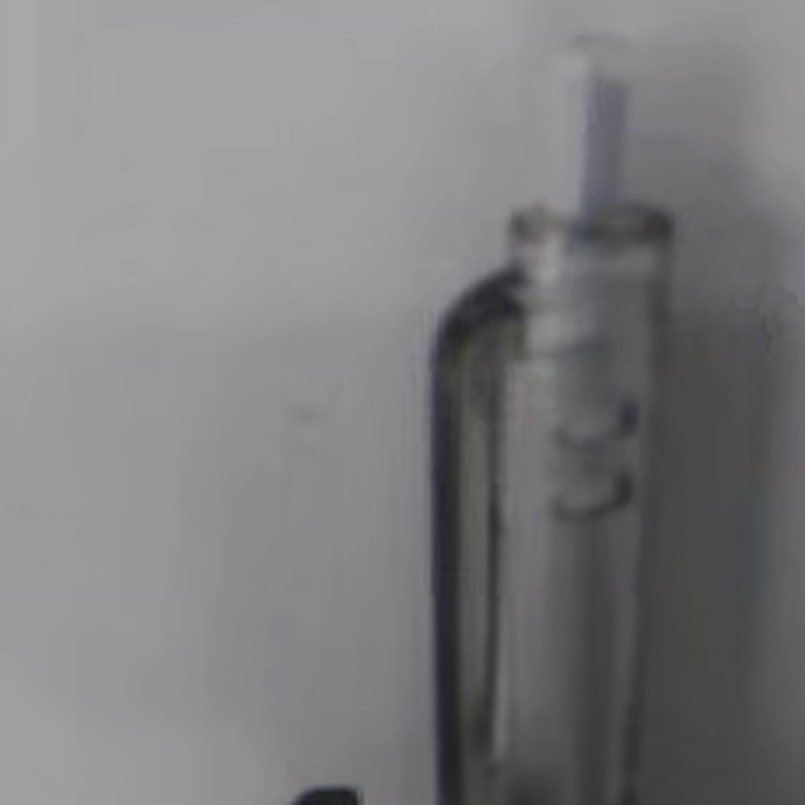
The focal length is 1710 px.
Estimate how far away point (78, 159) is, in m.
0.121
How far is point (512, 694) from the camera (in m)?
0.121
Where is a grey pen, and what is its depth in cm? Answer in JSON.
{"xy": [547, 348], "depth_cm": 11.2}
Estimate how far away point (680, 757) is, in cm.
12.9
